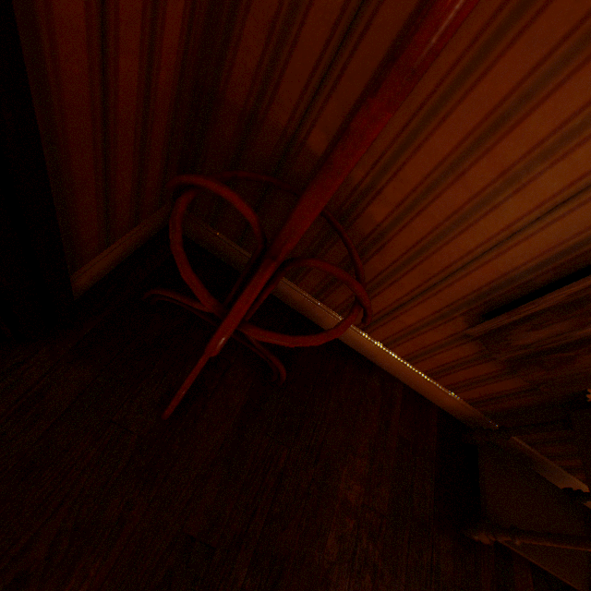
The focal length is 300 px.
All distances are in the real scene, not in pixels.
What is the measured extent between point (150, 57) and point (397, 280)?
1.14 m

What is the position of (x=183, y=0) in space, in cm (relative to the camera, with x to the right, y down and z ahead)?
(-29, -76, 76)

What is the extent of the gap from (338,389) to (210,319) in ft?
2.56

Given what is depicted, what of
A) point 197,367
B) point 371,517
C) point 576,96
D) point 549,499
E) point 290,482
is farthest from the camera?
point 549,499

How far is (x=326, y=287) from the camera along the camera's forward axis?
4.91ft

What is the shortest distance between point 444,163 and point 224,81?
78 centimetres

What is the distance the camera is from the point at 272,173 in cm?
117

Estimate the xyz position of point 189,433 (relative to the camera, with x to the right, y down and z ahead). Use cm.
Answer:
(-41, 54, 115)

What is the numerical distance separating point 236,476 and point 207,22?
155 cm

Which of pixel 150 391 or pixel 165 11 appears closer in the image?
pixel 165 11

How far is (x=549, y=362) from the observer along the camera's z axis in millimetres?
1176

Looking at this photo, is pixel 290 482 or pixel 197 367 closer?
pixel 197 367

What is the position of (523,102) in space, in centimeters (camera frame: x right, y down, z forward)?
(60, -51, 78)

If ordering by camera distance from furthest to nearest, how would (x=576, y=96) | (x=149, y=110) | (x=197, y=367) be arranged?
(x=197, y=367) > (x=149, y=110) > (x=576, y=96)

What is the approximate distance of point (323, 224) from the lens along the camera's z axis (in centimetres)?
125

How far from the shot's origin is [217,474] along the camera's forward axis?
1125mm

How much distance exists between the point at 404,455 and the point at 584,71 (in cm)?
162

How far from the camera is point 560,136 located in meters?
0.80

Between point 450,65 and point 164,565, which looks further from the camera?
point 164,565

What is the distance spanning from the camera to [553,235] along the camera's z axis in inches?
38.1

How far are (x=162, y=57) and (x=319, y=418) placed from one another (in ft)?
4.86

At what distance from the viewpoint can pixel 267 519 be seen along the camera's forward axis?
1128 mm

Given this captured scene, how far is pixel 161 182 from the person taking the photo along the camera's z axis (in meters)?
1.25
